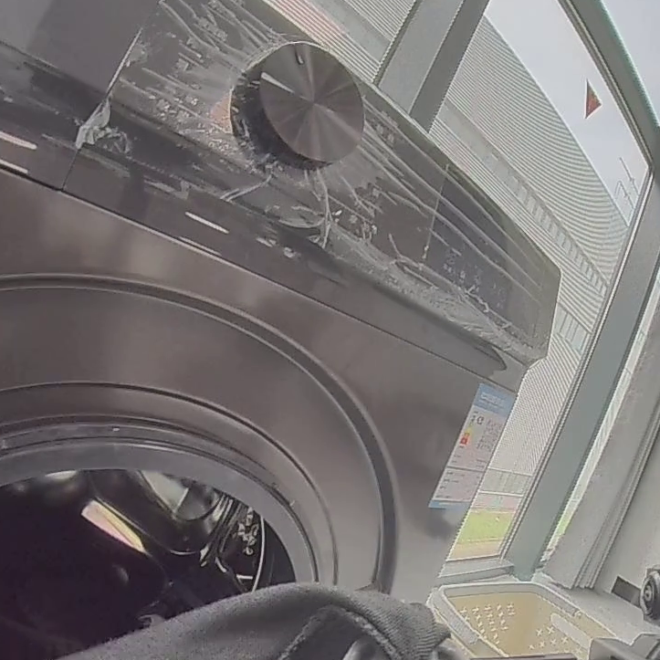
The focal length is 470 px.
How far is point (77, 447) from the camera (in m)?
0.192
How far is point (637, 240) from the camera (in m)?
1.970
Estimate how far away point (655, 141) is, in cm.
178.0
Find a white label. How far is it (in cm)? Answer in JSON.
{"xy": [485, 420], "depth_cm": 40.3}
